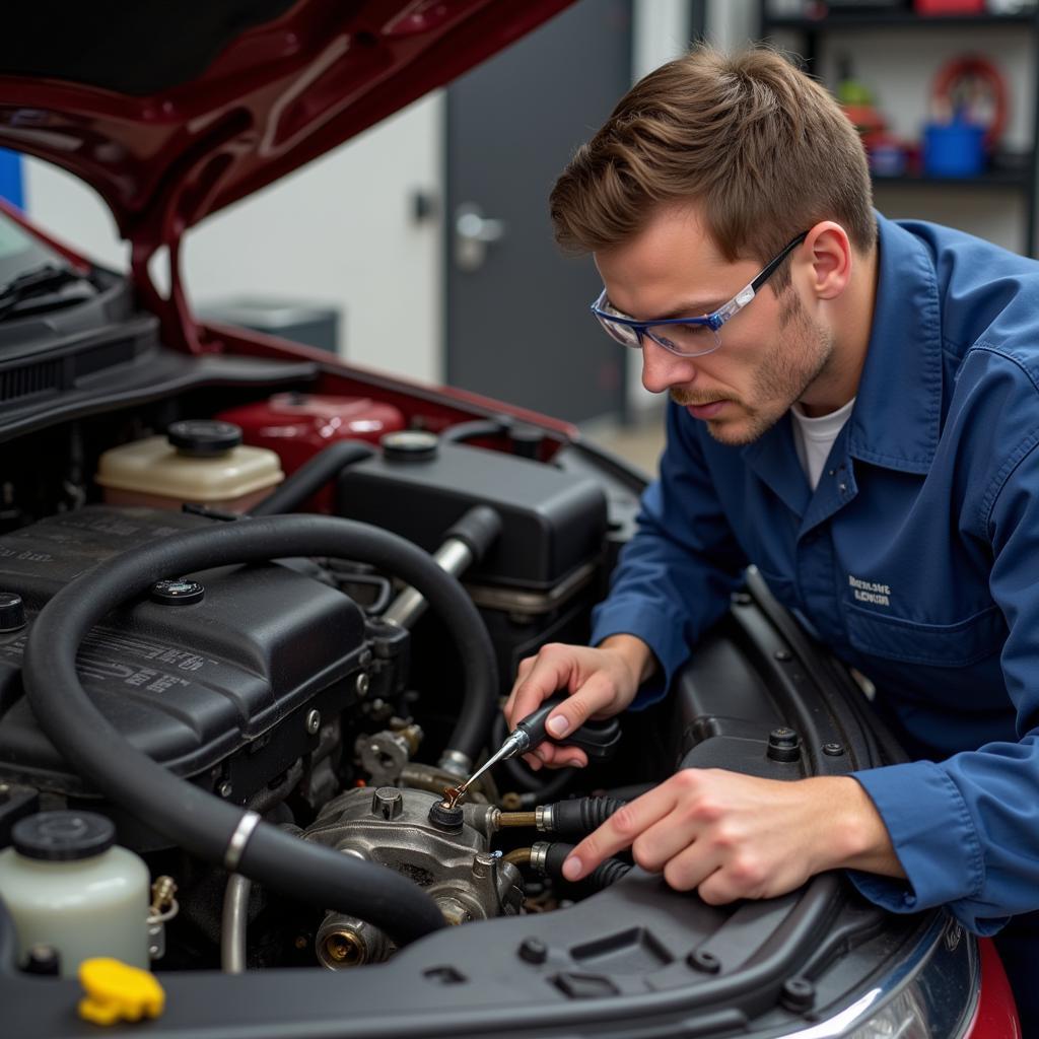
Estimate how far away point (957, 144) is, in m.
5.641
